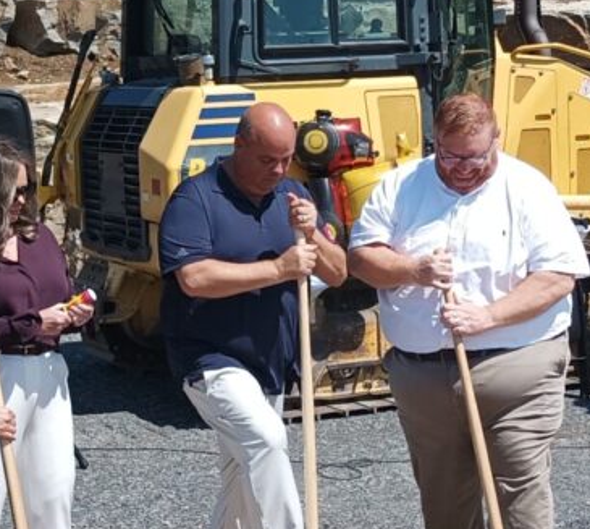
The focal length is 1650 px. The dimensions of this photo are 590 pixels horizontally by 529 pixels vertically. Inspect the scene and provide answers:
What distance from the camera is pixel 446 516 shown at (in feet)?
18.5

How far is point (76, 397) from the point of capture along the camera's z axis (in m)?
9.30

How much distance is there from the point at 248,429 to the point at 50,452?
627mm

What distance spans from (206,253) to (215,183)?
10.3 inches

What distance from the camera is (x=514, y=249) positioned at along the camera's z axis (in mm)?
5364

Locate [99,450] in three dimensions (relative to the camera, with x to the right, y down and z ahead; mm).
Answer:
(-963, 915, 8139)

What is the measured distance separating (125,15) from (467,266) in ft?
15.3

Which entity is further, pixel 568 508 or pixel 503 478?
pixel 568 508

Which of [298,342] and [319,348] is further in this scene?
[319,348]

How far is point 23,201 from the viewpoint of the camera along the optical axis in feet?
17.6

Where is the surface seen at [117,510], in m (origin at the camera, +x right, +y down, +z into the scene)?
(-0.76, 1.05, 7.07)

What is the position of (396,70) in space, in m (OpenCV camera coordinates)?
(0.54, -1.03, 8.77)

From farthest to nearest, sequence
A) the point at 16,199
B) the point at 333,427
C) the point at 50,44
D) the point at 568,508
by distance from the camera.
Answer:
1. the point at 50,44
2. the point at 333,427
3. the point at 568,508
4. the point at 16,199

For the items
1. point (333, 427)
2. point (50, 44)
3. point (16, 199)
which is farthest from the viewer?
point (50, 44)

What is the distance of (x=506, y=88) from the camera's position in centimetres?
939

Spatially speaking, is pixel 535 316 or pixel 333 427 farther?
pixel 333 427

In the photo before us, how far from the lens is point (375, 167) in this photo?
854cm

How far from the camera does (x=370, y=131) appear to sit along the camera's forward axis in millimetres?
8585

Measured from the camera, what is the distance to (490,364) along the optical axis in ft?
17.7

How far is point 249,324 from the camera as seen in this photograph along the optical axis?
5.40 metres

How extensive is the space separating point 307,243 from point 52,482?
1.12m

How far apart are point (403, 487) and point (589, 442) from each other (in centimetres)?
127

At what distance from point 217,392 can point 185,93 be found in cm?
338
